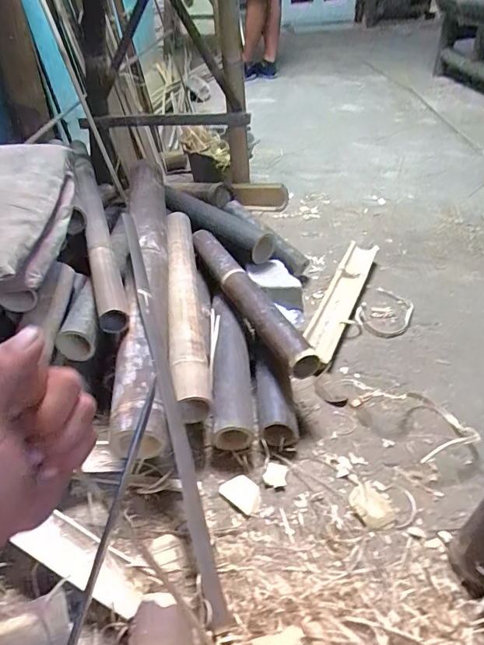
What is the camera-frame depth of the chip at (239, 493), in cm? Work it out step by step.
Edge pixels: (225, 482), (258, 510)
Actual size across the view ≈ 6.6 cm
Apparent size = √((258 - 225)² + (510 - 482)²) = 43 px
Focal length ≈ 440 px
Depth = focal length · actual size / apparent size = 440 · 6.6 / 43 = 67.5 cm
